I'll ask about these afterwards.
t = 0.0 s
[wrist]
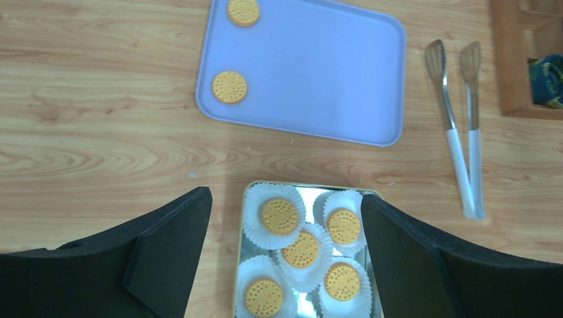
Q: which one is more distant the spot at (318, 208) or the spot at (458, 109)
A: The spot at (458, 109)
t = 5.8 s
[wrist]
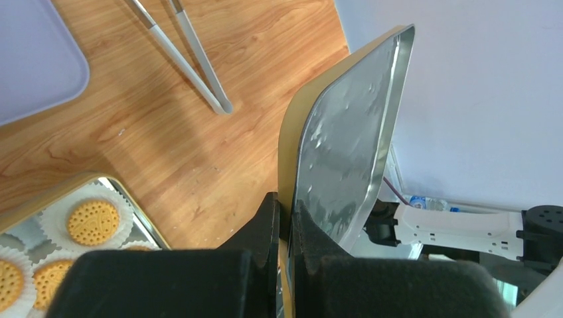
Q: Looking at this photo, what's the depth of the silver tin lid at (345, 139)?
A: Roughly 19.4 centimetres
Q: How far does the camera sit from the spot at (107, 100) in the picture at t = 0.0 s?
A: Roughly 37.6 centimetres
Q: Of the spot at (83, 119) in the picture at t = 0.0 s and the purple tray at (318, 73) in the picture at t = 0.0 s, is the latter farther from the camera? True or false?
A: True
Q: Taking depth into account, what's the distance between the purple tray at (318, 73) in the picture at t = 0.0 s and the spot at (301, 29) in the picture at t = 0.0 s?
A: Roughly 7.5 centimetres
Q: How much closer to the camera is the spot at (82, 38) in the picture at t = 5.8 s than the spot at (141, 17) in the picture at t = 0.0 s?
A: 9.6 centimetres
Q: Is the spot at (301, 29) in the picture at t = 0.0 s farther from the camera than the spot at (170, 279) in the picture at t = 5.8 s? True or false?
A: True
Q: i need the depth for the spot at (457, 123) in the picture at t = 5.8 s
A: Roughly 70.8 centimetres
